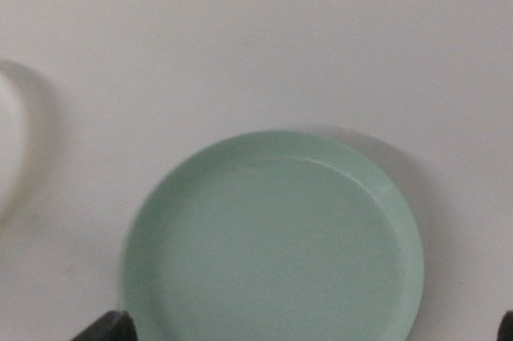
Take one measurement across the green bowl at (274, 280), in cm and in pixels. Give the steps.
Actual size ≈ 18.7 cm
Opposite edges: (122, 273), (423, 273)
Size in the image = 423 - 122 = 301 px
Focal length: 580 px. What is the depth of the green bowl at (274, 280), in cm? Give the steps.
Depth = focal length × actual size / size in the image = 580 × 18.7 / 301 = 36.0 cm
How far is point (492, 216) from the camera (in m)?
0.369
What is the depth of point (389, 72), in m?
0.424
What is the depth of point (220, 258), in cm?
38.3
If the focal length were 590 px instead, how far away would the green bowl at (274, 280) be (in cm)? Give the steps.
Depth = focal length × actual size / size in the image = 590 × 18.7 / 301 = 36.7 cm
